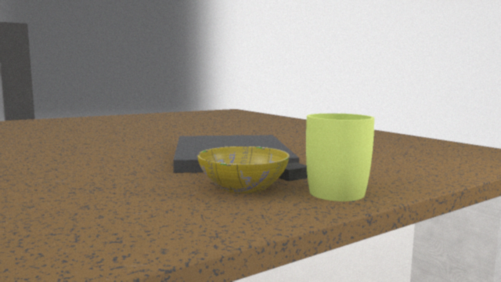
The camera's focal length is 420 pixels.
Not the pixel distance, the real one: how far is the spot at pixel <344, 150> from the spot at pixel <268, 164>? 3.7 in
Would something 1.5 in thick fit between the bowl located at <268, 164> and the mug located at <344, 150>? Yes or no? no
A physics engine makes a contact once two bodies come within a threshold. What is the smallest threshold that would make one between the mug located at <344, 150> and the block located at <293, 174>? 0.8 in
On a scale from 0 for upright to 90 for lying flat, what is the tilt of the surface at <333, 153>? 2 degrees
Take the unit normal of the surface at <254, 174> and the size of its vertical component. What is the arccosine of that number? 67 degrees
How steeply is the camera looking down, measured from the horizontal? 10 degrees
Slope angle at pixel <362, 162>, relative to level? 87 degrees
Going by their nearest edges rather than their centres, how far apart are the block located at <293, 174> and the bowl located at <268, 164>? 0.7 in
